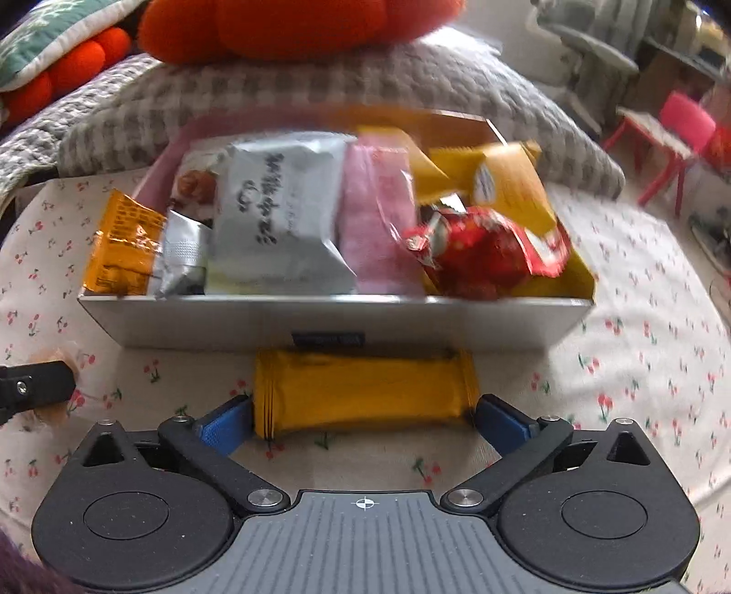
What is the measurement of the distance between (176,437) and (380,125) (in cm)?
25.4

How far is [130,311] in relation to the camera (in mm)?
127

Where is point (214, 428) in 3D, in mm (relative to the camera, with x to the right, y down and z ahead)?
(-46, 34, 92)

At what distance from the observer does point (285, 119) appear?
235 mm

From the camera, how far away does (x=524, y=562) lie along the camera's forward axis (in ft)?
0.126

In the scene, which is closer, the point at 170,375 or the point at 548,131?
the point at 170,375

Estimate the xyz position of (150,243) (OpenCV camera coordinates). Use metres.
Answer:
(-0.099, -0.033, 0.132)

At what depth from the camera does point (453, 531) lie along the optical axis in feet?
0.158

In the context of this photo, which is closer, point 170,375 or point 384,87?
point 170,375

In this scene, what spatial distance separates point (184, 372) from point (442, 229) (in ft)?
0.455

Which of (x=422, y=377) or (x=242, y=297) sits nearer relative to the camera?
(x=242, y=297)

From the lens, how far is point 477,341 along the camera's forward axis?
0.510ft

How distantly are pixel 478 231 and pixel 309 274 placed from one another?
0.214ft

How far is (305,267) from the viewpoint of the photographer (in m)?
0.127

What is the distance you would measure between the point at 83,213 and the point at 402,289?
11.58 inches

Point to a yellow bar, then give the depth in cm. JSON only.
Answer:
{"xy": [365, 389], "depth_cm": 14.2}

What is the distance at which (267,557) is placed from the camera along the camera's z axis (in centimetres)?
4.2

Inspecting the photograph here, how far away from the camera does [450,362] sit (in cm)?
15.5
